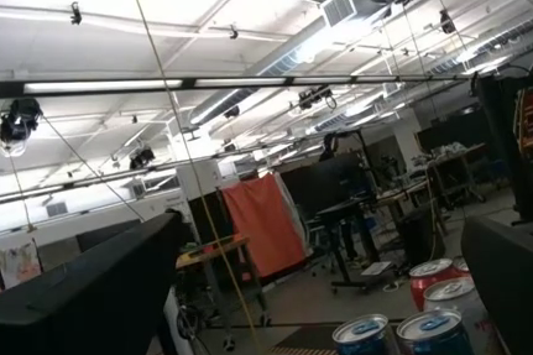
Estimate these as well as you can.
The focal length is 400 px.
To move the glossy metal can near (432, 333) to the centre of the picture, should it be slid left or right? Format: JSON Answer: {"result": "left"}
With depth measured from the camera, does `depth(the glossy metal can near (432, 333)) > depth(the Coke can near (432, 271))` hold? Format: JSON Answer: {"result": "no"}
